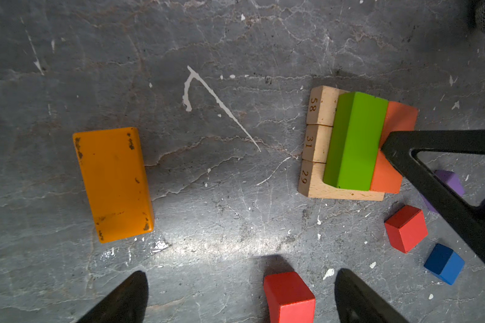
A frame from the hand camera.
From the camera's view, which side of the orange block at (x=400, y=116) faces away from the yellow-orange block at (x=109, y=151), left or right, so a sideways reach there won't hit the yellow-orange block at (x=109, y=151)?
right
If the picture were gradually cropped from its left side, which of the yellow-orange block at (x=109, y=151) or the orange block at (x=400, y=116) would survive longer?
the orange block
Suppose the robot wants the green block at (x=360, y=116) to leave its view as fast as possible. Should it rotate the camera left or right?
left
